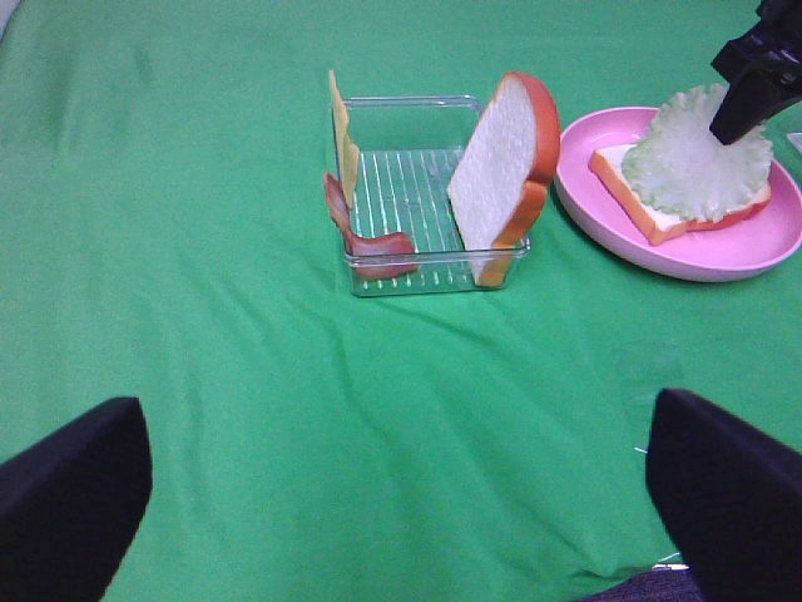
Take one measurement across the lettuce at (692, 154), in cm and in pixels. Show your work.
Actual span ~ 10.2 cm
Endpoints: (655, 115), (743, 206)
Span in pixels = sqrt((743 - 655)**2 + (206 - 115)**2) = 127 px
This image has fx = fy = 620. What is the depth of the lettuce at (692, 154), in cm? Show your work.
Depth = focal length * actual span / span in pixels = 620 * 10.2 / 127 = 49.8 cm
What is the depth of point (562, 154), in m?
0.56
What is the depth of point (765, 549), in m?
0.09
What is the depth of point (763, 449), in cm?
9.3
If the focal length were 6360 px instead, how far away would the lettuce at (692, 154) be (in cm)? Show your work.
Depth = focal length * actual span / span in pixels = 6360 * 10.2 / 127 = 510.8 cm
